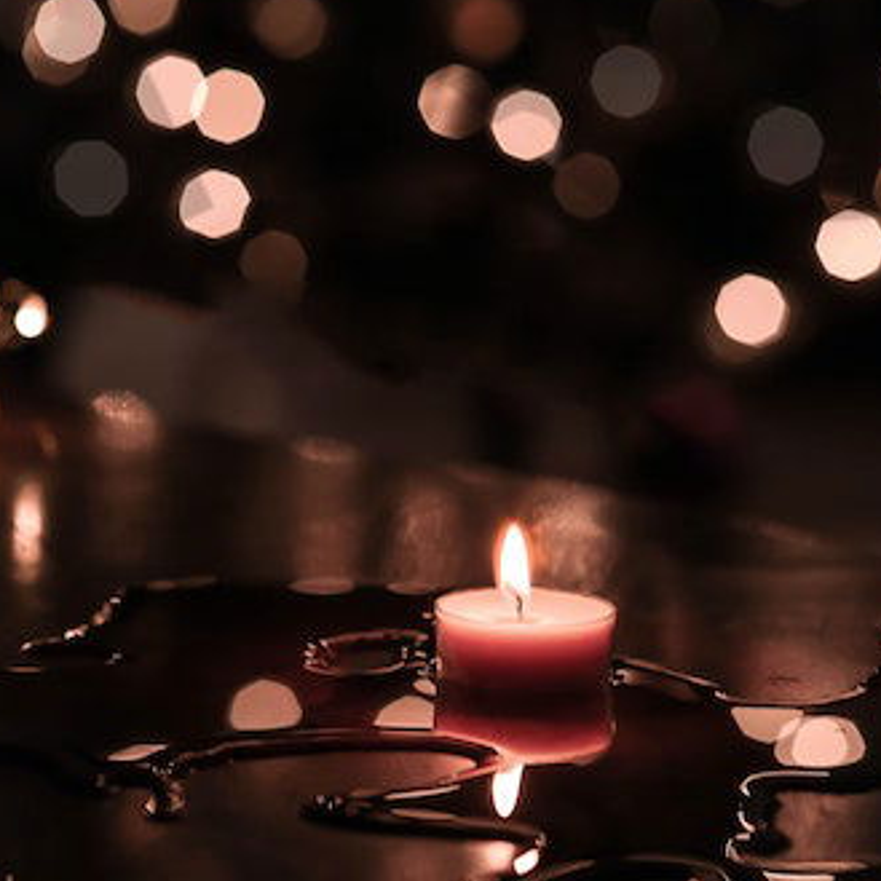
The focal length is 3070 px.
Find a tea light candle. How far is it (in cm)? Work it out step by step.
Pixel: (523, 635)
Edge pixels: (437, 619), (611, 649)
Size in pixels = √((611 - 437)² + (649 - 619)²) = 177 px
Actual size ≈ 3.8 cm
Distance from the camera = focal length · actual size / size in pixels = 3070 · 3.8 / 177 = 65.9 cm
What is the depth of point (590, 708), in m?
0.663
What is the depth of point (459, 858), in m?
0.580
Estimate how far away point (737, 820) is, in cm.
60.2
